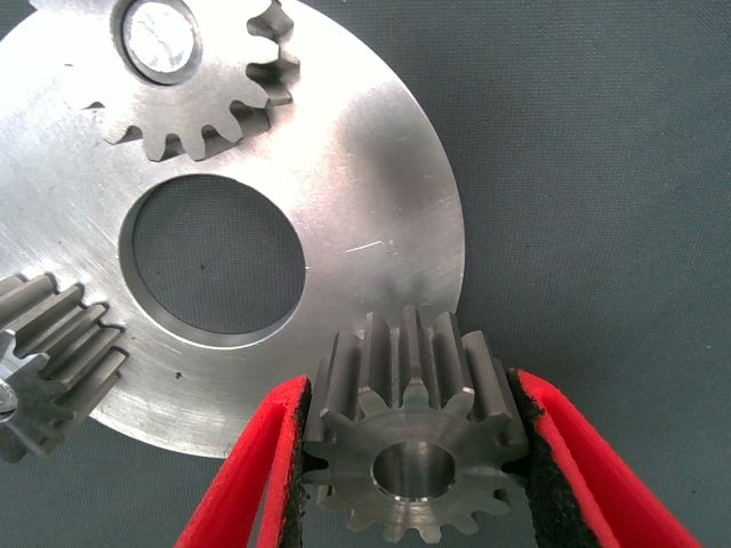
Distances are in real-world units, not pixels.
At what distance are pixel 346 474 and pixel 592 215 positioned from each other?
0.095m

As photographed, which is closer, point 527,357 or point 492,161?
point 492,161

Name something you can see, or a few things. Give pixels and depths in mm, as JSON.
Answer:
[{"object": "disc", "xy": [367, 227], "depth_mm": 116}]

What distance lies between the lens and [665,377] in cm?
14.3

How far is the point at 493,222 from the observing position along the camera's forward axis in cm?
12.3

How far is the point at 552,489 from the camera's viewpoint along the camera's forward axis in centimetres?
7.1

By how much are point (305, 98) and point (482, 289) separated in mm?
72

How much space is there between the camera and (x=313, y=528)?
16.6 cm

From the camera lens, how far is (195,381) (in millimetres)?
134

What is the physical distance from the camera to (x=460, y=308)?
0.133m

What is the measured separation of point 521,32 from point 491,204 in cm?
4.2

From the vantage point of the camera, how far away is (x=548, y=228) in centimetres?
12.4

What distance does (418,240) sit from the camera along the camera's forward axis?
0.386ft

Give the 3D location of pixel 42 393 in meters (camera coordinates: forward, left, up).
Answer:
(0.103, 0.077, -0.026)

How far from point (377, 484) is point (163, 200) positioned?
0.302 feet

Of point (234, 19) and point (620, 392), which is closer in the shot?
point (234, 19)

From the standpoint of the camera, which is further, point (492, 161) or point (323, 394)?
point (492, 161)

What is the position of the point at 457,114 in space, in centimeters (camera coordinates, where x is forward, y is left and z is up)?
(11.2, -2.3, 4.3)
